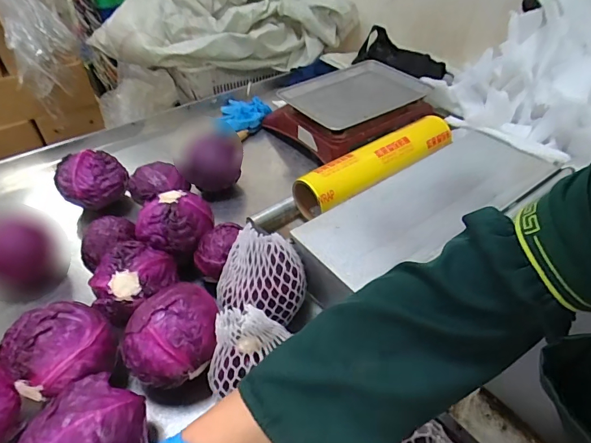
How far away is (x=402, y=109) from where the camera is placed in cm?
100.3

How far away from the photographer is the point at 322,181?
2.386 ft

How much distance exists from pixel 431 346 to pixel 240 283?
0.301m

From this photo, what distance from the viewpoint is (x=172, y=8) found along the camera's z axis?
4.521 feet

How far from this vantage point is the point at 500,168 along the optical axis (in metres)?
0.753

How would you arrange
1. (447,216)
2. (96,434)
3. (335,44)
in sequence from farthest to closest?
1. (335,44)
2. (447,216)
3. (96,434)

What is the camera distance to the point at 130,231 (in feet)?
2.260

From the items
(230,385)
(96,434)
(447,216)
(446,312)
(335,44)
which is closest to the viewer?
(446,312)

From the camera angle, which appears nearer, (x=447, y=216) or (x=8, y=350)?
(x=8, y=350)

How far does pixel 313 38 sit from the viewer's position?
1.586 metres

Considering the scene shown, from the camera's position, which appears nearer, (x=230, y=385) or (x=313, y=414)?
(x=313, y=414)

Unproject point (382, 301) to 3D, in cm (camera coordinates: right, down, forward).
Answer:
(7.3, 6.7, 33.5)

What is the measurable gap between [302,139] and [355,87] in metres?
0.295

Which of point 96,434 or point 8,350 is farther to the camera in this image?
point 8,350

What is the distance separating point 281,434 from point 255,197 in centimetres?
63.4

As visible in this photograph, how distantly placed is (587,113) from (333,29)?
1111 millimetres

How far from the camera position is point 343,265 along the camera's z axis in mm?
572

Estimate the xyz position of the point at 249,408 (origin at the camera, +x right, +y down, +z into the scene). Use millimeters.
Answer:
(-39, 158, 339)

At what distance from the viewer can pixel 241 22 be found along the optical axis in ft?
4.894

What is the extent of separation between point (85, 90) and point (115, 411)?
5.039 feet

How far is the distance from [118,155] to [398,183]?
0.737m

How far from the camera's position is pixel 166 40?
142.0cm

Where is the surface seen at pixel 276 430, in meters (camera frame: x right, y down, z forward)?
(-0.016, 0.170, 0.327)
